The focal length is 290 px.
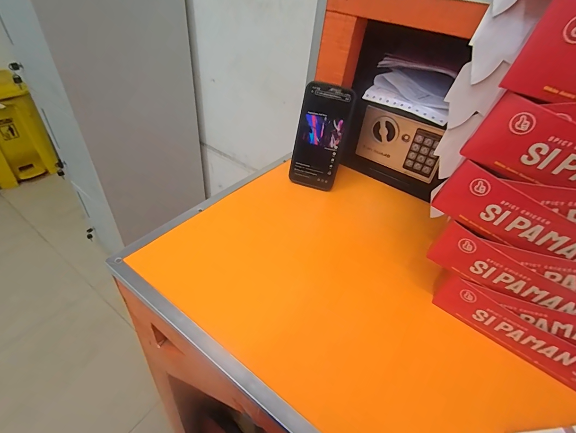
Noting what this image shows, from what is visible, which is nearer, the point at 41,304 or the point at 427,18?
the point at 427,18

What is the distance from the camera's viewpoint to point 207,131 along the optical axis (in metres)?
1.260

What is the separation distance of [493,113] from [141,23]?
3.559 ft

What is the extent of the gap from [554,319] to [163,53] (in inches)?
48.15

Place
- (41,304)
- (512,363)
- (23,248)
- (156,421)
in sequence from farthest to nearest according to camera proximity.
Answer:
(23,248) → (41,304) → (156,421) → (512,363)

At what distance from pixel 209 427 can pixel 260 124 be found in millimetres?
951

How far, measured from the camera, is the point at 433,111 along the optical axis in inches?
16.49

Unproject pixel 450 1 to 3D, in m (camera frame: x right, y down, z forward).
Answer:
(0.188, -0.249, 0.338)

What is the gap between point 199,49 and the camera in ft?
3.428

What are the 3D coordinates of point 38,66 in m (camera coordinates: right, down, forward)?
(-0.847, -0.510, 0.990)

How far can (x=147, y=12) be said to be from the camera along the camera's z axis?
3.041 ft

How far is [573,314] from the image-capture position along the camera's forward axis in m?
0.266

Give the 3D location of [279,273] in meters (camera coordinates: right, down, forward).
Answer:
(-0.016, 0.107, 0.554)

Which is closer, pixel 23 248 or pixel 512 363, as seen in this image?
pixel 512 363

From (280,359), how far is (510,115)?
1.520ft

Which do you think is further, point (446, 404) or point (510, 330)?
point (446, 404)

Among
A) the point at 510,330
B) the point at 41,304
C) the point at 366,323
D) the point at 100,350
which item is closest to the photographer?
the point at 510,330

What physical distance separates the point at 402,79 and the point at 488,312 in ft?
1.179

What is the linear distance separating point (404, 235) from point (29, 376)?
1442mm

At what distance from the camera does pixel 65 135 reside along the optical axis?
1.209 meters

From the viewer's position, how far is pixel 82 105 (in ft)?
3.291

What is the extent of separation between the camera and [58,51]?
2.813 ft

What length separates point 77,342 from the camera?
1196 mm
